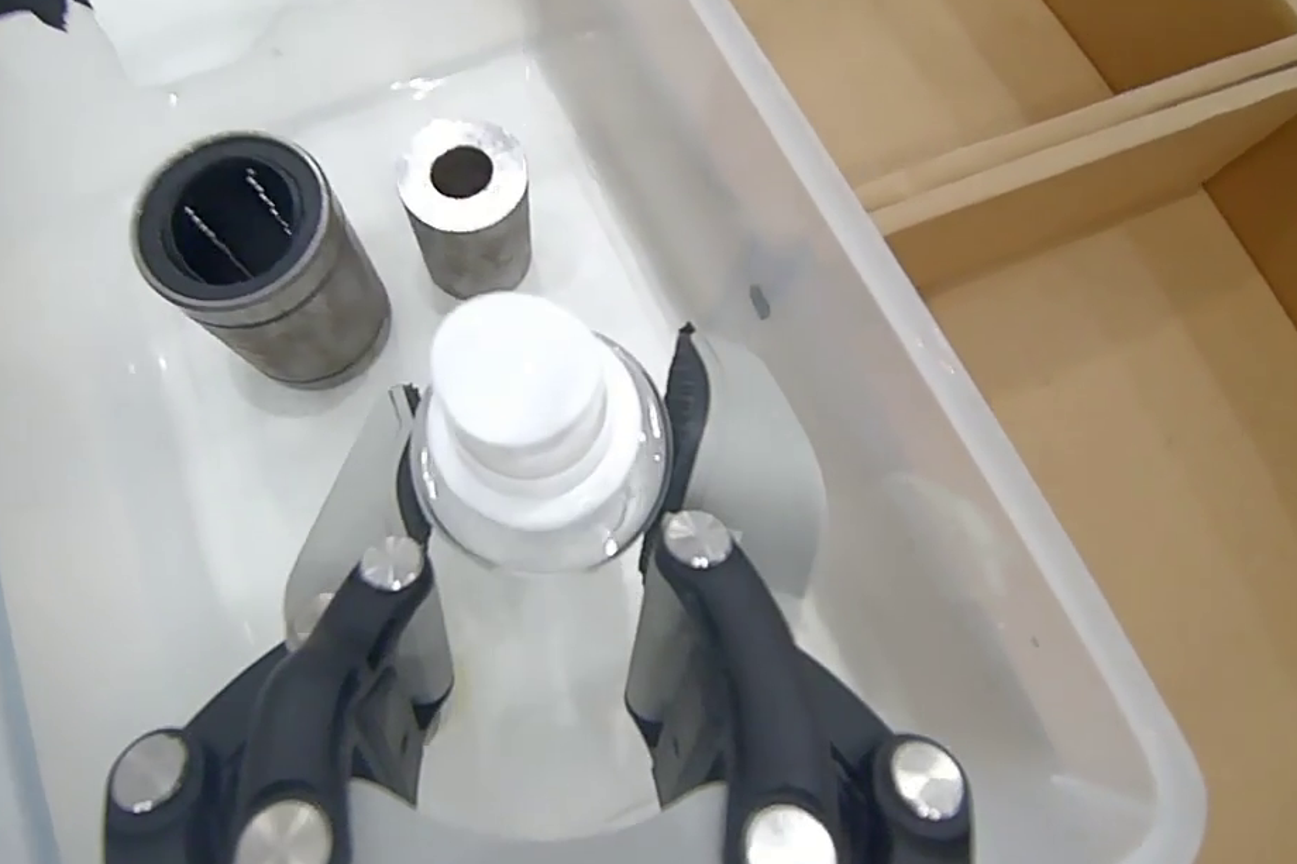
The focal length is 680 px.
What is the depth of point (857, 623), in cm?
19.0
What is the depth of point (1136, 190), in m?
0.215
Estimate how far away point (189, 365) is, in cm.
23.2
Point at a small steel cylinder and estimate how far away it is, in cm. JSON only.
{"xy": [461, 178], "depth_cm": 20.1}
